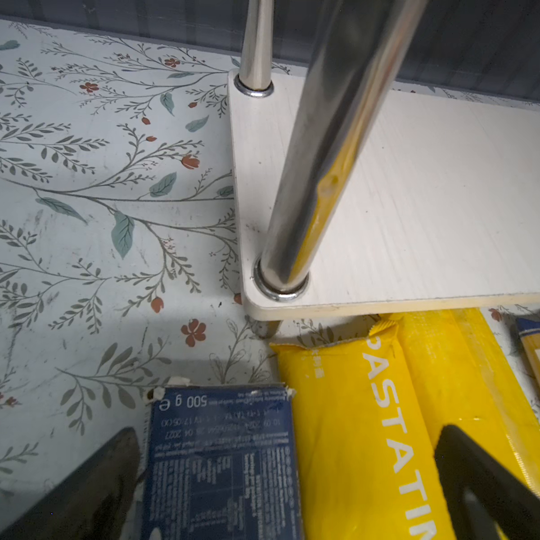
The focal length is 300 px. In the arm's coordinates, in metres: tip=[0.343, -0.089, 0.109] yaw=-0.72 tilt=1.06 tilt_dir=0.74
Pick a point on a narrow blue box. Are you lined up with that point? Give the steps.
Narrow blue box: at (222, 484)
Where the gripper would land, going straight down: (262, 455)
Gap right in the picture ≈ -0.017 m
Gap up in the picture ≈ -0.011 m
Picture right, in the arm's axes = (cos(yaw), sin(yaw)) = (cos(-0.72), sin(-0.72)) = (0.752, -0.659)
Picture up, in the arm's axes = (-sin(yaw), cos(yaw)) = (0.659, 0.752)
Move = gap right · picture right + gap up · picture up = -0.017 · (0.752, -0.659) + (-0.011) · (0.659, 0.752) = (-0.020, 0.003) m
Goal = tip + move = (0.343, -0.089) + (-0.020, 0.003) = (0.323, -0.086) m
Length of the move = √((-0.020)² + 0.003²) = 0.02022 m
Lined up (within 0.02 m)? 0.02022 ≥ 0.02, so no
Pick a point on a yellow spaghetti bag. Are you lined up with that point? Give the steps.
Yellow spaghetti bag: at (370, 484)
Where the gripper would land, going straight down: (262, 455)
Gap right in the picture ≈ 0.058 m
Gap up in the picture ≈ -0.012 m
Picture right, in the arm's axes = (cos(yaw), sin(yaw)) = (cos(-0.72), sin(-0.72)) = (0.752, -0.659)
Picture up, in the arm's axes = (-sin(yaw), cos(yaw)) = (0.659, 0.752)
Move = gap right · picture right + gap up · picture up = 0.058 · (0.752, -0.659) + (-0.012) · (0.659, 0.752) = (0.036, -0.047) m
Goal = tip + move = (0.343, -0.089) + (0.036, -0.047) = (0.379, -0.136) m
Length of the move = √(0.036² + (-0.047)²) = 0.059 m
Lined up (within 0.02 m)? 0.059 ≥ 0.02, so no
